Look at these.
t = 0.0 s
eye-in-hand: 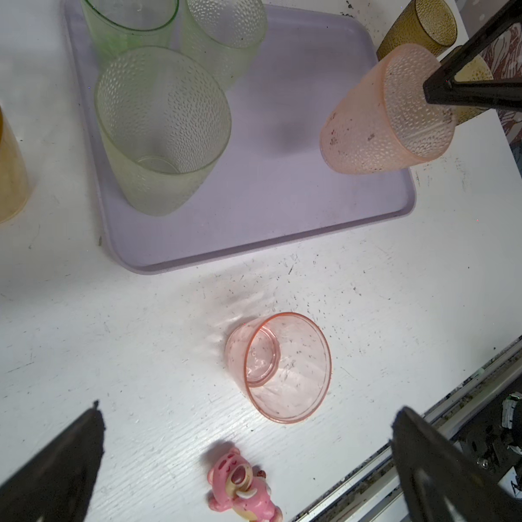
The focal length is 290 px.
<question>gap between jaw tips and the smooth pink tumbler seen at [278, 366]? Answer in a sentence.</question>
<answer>The smooth pink tumbler seen at [278, 366] sits 20.5 cm from the gripper's fingertips.</answer>
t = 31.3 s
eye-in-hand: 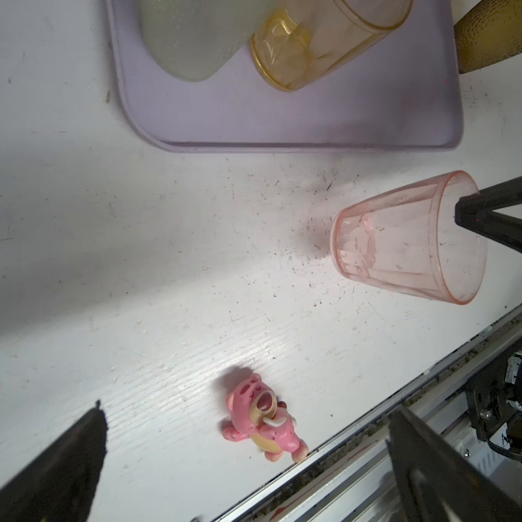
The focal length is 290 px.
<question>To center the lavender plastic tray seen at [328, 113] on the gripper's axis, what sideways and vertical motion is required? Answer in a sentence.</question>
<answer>Relative to where the gripper currently aims, the lavender plastic tray seen at [328, 113] lies 7.8 cm right and 7.4 cm up.</answer>
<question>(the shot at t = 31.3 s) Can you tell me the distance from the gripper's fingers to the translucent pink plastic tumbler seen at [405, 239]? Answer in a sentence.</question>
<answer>The translucent pink plastic tumbler seen at [405, 239] lies roughly 13.7 cm from the fingertips.</answer>
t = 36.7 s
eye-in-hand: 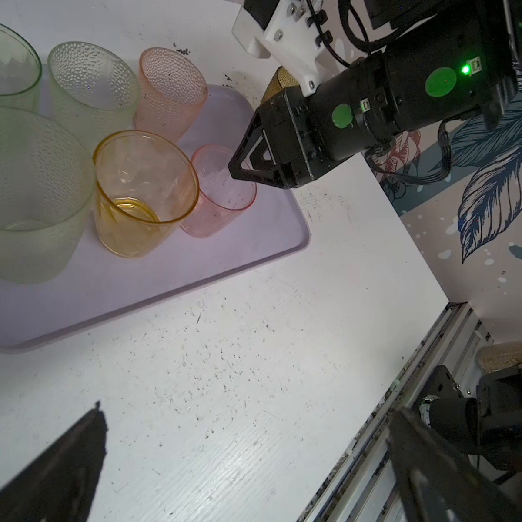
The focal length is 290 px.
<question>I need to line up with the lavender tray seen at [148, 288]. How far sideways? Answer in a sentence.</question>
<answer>Laterally, the lavender tray seen at [148, 288] lies away from the gripper tips by 9.6 cm left.</answer>
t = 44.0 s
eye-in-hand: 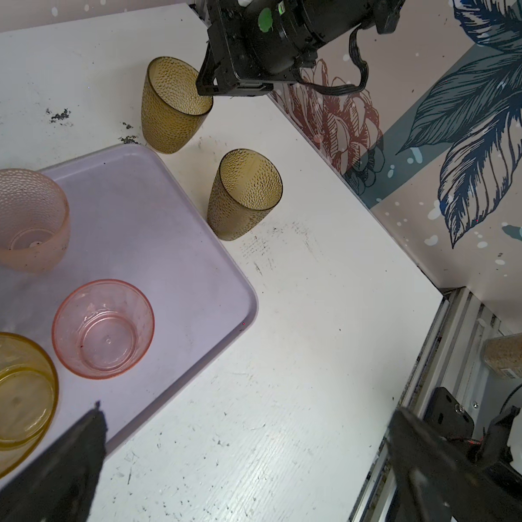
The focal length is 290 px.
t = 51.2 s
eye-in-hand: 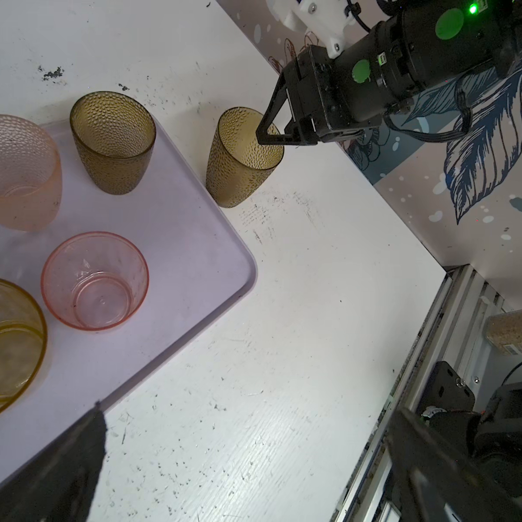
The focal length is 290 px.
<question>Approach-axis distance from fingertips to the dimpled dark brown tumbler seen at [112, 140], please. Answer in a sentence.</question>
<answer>Only counting the approach direction, the dimpled dark brown tumbler seen at [112, 140] is forward of the fingertip plane by 28.9 cm.</answer>
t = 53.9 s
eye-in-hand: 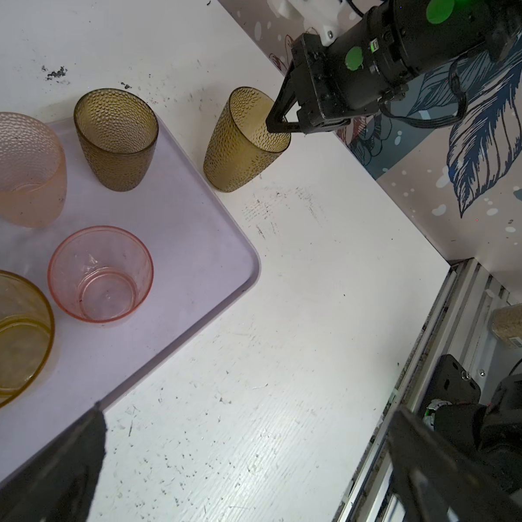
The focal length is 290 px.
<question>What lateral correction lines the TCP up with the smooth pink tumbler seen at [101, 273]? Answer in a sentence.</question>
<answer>The TCP must translate sideways to align with the smooth pink tumbler seen at [101, 273], by 14.4 cm left.</answer>
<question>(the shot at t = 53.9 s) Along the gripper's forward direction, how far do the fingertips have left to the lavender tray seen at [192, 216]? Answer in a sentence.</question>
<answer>Only counting the approach direction, the lavender tray seen at [192, 216] is forward of the fingertip plane by 28.0 cm.</answer>
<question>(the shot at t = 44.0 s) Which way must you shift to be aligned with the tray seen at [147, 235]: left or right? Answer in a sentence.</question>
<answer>Compared with the jaws, the tray seen at [147, 235] is off to the left.</answer>
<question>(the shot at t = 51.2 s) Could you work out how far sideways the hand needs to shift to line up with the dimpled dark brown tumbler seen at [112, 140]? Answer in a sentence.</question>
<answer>The off-center distance of the dimpled dark brown tumbler seen at [112, 140] from the gripper centerline is 14.7 cm left.</answer>
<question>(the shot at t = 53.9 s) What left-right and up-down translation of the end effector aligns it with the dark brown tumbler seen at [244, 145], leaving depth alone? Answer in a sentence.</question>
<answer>The in-plane displacement between the gripper axis and the dark brown tumbler seen at [244, 145] amounts to 0.1 cm right and 4.7 cm up.</answer>
